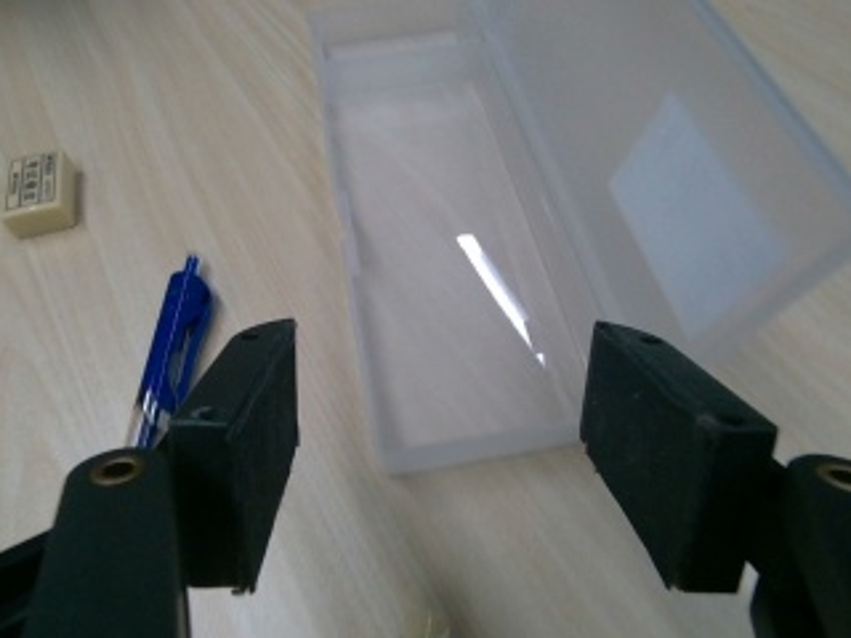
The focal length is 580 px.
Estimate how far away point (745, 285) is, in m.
0.122
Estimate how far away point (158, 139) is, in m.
0.247
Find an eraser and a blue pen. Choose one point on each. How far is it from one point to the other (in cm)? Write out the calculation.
Eraser: at (38, 213), depth: about 21.2 cm
Blue pen: at (187, 299), depth: about 19.0 cm
Gap across the image: about 7.1 cm
Depth gap = 21.2 - 19.0 = 2.2 cm
Distance = sqrt(gap across the image^2 + depth gap^2) = sqrt(7.1^2 + 2.2^2) = 7.4 cm
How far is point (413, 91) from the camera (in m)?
0.255
